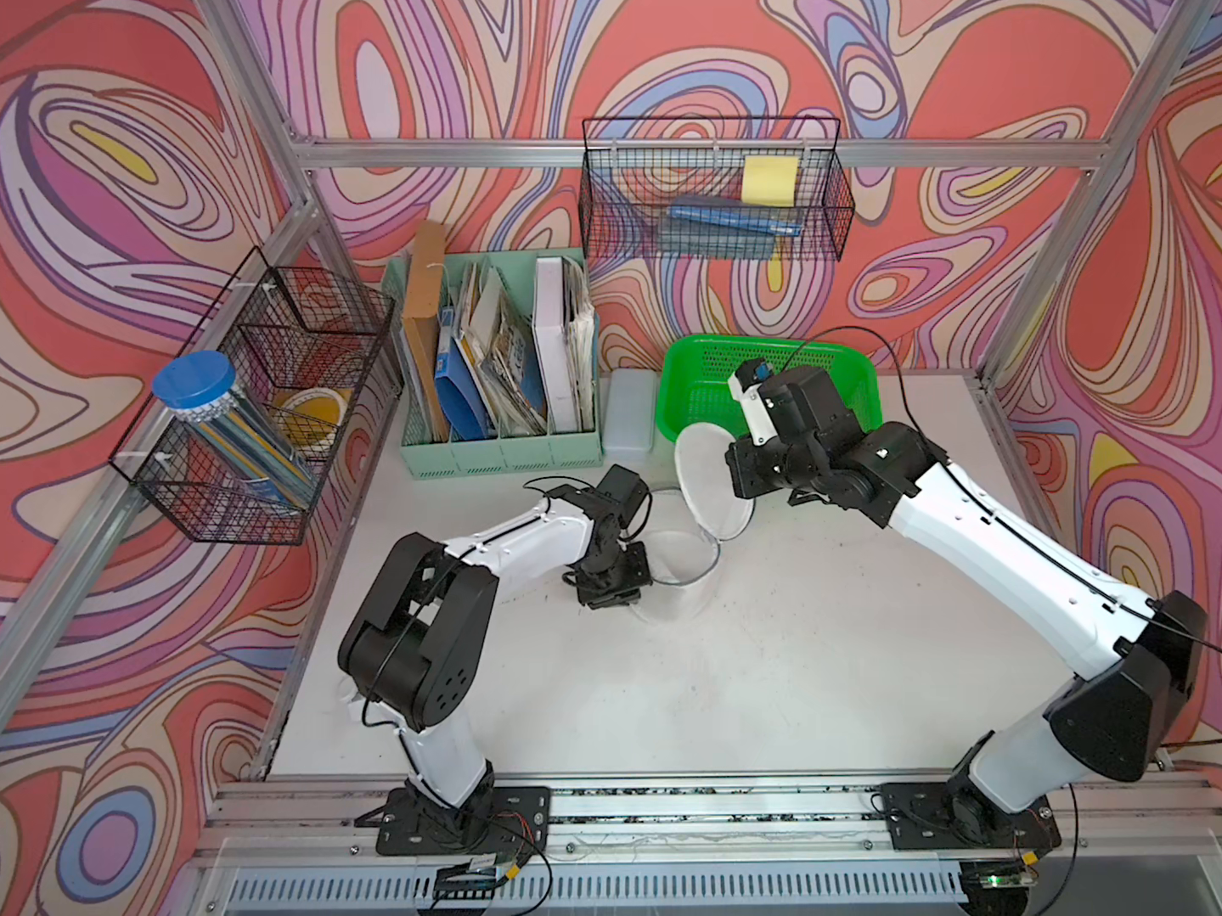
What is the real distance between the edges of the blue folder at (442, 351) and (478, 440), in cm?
16.0
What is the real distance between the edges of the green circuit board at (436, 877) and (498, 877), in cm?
7.9
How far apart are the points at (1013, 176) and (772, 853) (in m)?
1.02
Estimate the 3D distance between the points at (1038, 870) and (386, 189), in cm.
125.6
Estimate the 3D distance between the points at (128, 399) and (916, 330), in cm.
119.9
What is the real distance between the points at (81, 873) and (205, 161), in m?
0.77
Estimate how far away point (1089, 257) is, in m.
0.99
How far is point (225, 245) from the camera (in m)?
0.80
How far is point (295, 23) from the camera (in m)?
0.80
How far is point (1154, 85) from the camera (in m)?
0.82
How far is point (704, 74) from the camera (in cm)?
86.0
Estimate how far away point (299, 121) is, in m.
0.89
